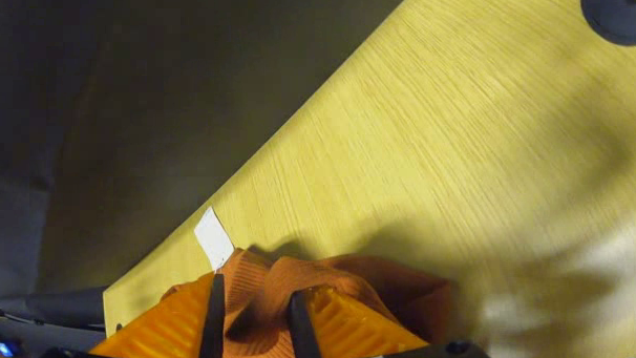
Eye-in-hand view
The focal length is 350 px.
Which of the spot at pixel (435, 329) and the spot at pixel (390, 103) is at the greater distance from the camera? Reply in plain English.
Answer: The spot at pixel (390, 103) is deeper.
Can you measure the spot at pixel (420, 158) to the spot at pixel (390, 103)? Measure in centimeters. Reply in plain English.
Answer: That's roughly 5.7 cm.
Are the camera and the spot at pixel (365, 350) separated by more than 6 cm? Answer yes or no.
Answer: yes
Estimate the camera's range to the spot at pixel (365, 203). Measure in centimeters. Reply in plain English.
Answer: Around 25.1 cm.
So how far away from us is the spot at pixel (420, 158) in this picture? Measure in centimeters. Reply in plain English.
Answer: The depth is 22.6 cm.
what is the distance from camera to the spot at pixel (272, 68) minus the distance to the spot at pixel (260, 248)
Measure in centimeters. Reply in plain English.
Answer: Something like -7.6 cm.
